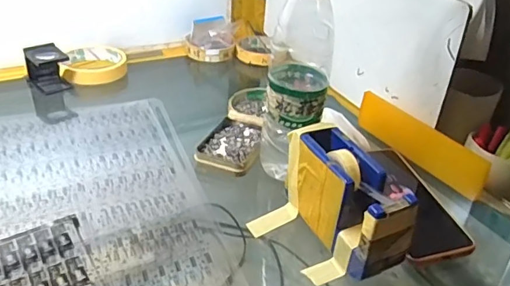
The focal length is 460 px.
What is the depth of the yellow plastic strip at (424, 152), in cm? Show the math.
Edge pixels: (360, 106), (485, 184)
Actual span ≈ 17.7 cm
Span in the image = √((485 - 360)² + (184 - 106)²) = 147 px
Depth = focal length · actual span / span in the image = 460 · 17.7 / 147 = 55.4 cm
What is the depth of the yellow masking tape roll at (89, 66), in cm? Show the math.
Edge pixels: (59, 69), (127, 64)
Actual span ≈ 9.8 cm
Span in the image = √((127 - 59)² + (69 - 64)²) = 68 px
Depth = focal length · actual span / span in the image = 460 · 9.8 / 68 = 66.3 cm
